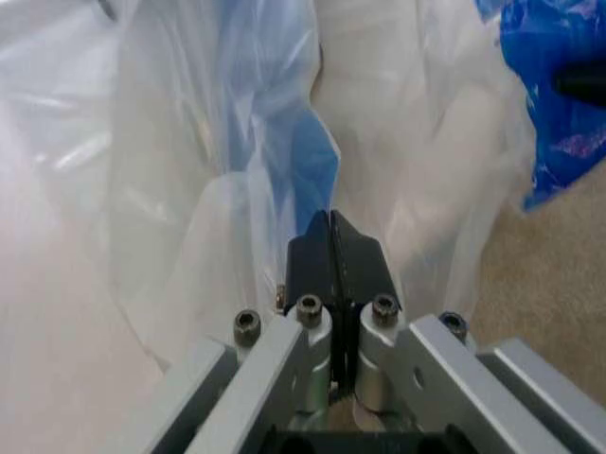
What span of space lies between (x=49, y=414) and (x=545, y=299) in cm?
78.1

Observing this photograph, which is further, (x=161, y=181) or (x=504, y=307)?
(x=504, y=307)

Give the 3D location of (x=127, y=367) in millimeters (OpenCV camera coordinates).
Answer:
(-204, 122, 358)

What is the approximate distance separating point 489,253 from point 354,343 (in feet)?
2.260

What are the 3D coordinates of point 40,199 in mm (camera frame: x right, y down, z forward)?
(-215, -18, 251)

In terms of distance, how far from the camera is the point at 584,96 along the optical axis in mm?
133

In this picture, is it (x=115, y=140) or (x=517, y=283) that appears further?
(x=517, y=283)

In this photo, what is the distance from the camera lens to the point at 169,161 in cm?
25.8

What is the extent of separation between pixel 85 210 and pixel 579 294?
0.776 meters

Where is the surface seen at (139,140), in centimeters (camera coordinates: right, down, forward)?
(-13.1, -5.4, 24.8)

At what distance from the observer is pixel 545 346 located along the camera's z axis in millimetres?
527

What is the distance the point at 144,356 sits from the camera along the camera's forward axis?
36.4 cm

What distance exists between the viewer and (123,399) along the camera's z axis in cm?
37.4

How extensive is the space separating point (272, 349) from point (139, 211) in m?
0.236

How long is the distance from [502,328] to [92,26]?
66.9 centimetres

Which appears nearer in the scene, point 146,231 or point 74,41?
point 74,41

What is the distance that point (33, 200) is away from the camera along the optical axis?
249mm

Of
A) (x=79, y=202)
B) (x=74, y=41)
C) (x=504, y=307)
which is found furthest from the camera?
(x=504, y=307)

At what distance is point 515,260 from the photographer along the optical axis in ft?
2.099

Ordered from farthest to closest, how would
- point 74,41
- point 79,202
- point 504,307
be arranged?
point 504,307, point 79,202, point 74,41

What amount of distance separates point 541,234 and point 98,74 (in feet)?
2.670

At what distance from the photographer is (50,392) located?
32.2cm

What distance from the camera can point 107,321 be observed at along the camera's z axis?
324 mm
